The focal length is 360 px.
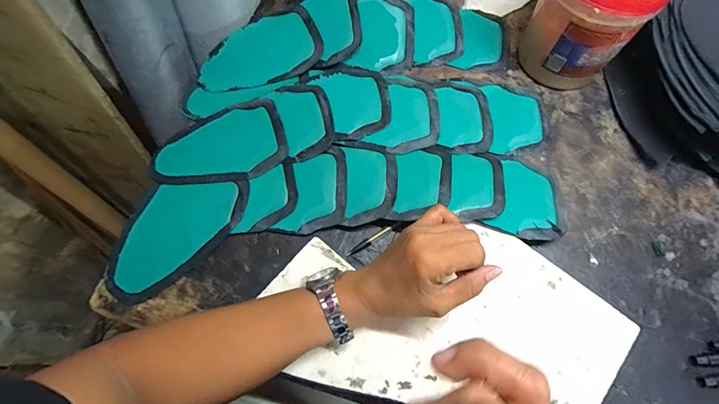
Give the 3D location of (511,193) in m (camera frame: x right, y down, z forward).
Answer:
(0.164, -0.009, 0.389)

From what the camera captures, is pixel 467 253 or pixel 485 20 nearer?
pixel 467 253

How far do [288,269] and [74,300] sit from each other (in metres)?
0.927

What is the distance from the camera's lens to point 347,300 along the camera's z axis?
0.313 m

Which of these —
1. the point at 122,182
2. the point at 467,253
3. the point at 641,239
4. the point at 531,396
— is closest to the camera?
the point at 531,396

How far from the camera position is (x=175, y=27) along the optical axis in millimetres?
500

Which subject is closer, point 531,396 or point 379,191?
point 531,396

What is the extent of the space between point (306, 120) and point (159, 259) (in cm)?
22.2

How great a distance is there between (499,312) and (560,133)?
244 mm

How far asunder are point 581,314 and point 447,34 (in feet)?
1.248

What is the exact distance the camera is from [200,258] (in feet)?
1.283

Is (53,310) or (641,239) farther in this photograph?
(53,310)

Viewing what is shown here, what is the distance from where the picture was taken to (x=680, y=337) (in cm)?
35.5

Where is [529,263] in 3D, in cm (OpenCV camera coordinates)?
(17.3, 6.2, 36.6)

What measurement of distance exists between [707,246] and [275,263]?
0.470 metres

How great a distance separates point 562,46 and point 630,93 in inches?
5.16

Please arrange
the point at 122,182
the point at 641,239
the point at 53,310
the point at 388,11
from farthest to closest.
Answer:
the point at 53,310 > the point at 122,182 > the point at 388,11 > the point at 641,239

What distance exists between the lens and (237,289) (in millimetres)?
385

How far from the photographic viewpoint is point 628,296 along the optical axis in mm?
372

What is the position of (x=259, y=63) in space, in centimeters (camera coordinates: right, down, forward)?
(-12.9, -18.0, 47.6)

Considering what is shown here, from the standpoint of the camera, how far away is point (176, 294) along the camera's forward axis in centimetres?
38.2

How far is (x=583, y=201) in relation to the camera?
16.25 inches

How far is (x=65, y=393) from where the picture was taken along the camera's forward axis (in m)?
0.236
